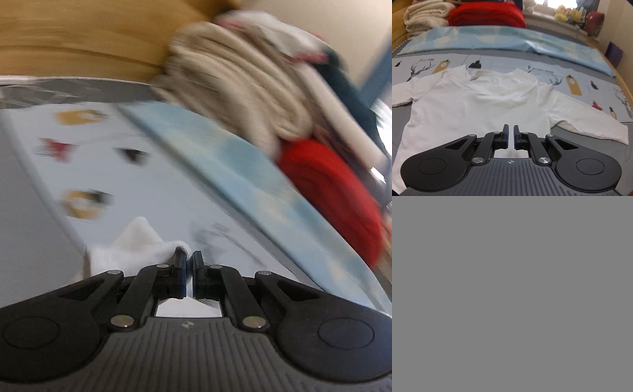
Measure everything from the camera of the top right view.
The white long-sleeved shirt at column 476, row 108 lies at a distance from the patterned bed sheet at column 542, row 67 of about 36.2 cm.
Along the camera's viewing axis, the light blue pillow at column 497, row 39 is 60.0 cm out.
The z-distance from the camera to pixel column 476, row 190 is 3.6 cm.
